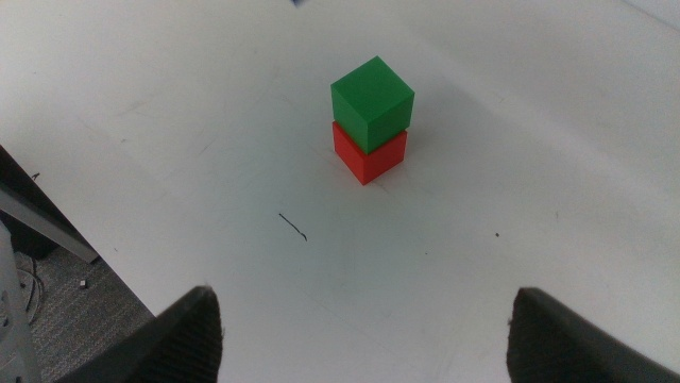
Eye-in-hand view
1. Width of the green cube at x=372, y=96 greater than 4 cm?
Yes
